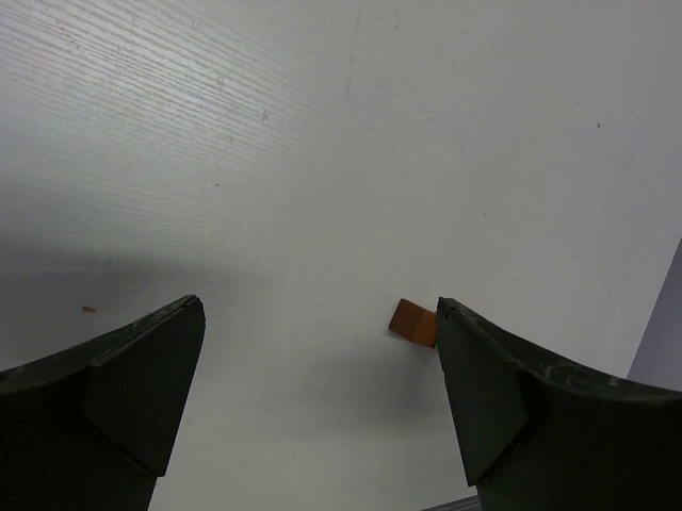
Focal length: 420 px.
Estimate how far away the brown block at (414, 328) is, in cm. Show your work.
Real span ≈ 2.9 cm
Edges: (409, 339), (424, 309)
Apparent span = sqrt((424 - 409)^2 + (339 - 309)^2) = 34 px
Depth = focal length * real span / apparent span = 420 * 2.9 / 34 = 35.8 cm
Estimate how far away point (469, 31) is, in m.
0.330
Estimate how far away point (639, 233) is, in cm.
60.7
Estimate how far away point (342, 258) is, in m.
0.322
